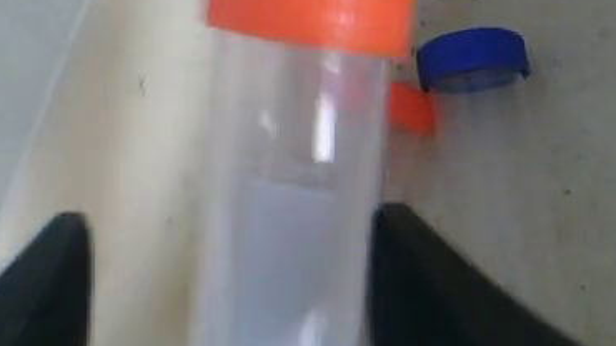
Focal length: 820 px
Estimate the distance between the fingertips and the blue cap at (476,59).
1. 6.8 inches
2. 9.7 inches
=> 1
